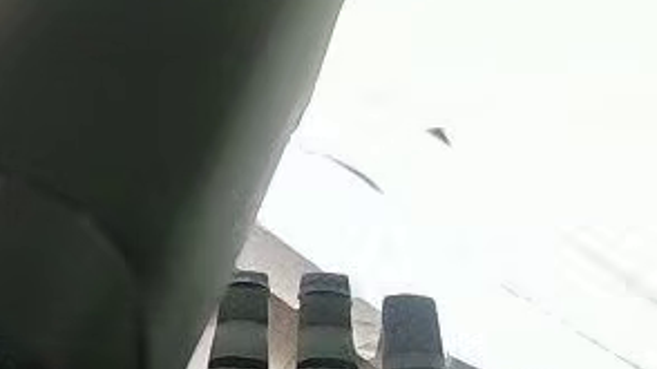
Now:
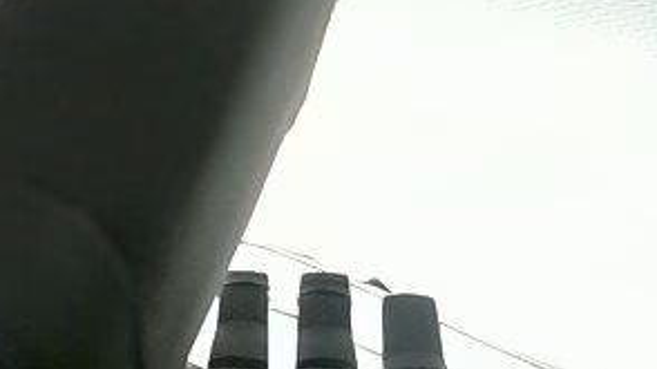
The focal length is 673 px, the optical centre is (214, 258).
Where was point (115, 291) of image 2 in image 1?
on the gripper
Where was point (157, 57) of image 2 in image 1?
on the gripper
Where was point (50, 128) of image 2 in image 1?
on the gripper
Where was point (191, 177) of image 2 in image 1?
on the gripper
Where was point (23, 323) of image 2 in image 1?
on the gripper
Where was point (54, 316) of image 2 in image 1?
on the gripper
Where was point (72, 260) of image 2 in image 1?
on the gripper
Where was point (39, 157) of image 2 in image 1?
on the gripper
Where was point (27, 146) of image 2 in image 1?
on the gripper
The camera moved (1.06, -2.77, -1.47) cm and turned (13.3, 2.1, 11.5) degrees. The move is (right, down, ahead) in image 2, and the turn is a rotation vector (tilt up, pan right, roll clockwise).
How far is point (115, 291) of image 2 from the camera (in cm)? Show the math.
In image 1: it moves with the camera, so can't triangulate
Depth ≈ 5.5 cm
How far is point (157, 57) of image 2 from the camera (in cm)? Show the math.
In image 1: it moves with the camera, so can't triangulate
Depth ≈ 5.9 cm
